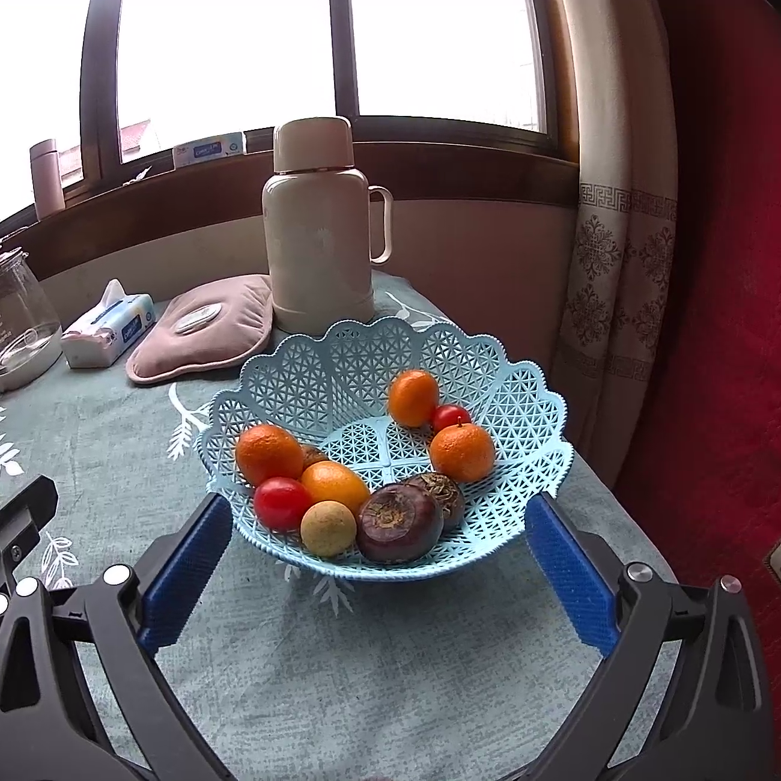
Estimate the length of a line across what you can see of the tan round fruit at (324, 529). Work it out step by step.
True span ≈ 2.6 cm
Edges: (299, 533), (356, 525)
Apparent span = √((356 - 299)² + (533 - 525)²) = 58 px
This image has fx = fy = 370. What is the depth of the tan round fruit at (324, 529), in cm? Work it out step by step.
Depth = focal length × true span / apparent span = 370 × 2.6 / 58 = 16.6 cm
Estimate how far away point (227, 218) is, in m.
0.543
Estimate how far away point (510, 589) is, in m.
0.160
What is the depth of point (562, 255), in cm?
76.6
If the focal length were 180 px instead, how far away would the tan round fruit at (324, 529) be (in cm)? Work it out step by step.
Depth = focal length × true span / apparent span = 180 × 2.6 / 58 = 8.1 cm
